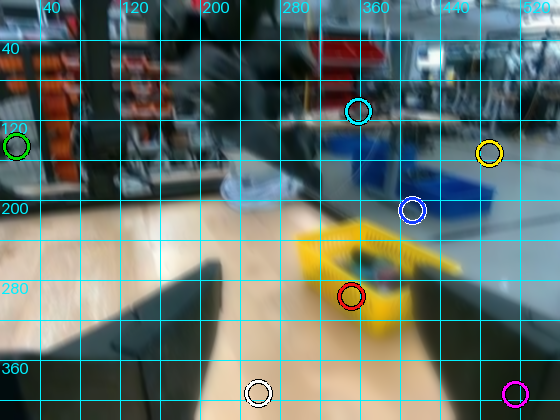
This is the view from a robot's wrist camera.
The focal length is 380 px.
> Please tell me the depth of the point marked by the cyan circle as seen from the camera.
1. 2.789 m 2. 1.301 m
1
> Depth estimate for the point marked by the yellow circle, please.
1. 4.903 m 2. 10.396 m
1
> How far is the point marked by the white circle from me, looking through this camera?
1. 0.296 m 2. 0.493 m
1
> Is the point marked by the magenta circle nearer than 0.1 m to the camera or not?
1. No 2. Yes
2
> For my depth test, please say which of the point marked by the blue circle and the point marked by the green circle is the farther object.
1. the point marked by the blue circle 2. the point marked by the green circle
1
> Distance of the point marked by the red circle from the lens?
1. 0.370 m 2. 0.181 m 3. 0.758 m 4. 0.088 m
1
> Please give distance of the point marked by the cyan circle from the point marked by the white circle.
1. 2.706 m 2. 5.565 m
1
